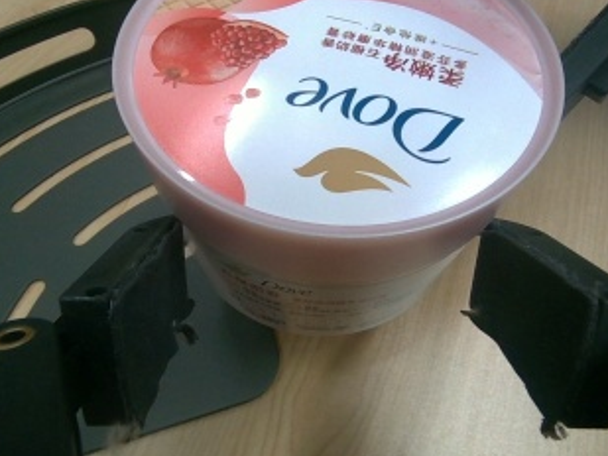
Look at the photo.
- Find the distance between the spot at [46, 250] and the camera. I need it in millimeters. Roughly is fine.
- Maybe 189 millimetres.
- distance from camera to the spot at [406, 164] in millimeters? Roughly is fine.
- The camera is 71 millimetres from the spot at [406, 164].
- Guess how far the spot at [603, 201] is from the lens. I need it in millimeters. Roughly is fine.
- I'd say 206 millimetres.
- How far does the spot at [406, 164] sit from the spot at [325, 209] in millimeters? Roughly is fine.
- About 16 millimetres apart.
